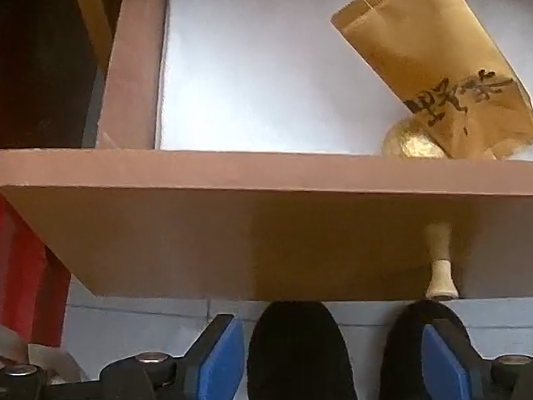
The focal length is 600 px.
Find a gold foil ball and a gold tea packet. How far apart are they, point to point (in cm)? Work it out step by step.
Gold foil ball: pixel (403, 135), depth ≈ 32.0 cm
Gold tea packet: pixel (412, 25), depth ≈ 26.5 cm
Offset across the image ≈ 4.5 cm
Depth offset = 32.0 − 26.5 = 5.5 cm
Distance = √(offset across the image² + depth offset²) = √(4.5² + 5.5²) = 7.1 cm
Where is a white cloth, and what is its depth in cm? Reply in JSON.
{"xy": [260, 73], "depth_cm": 33.3}
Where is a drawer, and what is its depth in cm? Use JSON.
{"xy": [138, 219], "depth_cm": 20.6}
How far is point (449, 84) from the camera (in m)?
0.288
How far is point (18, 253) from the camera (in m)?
0.477
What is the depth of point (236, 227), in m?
0.219
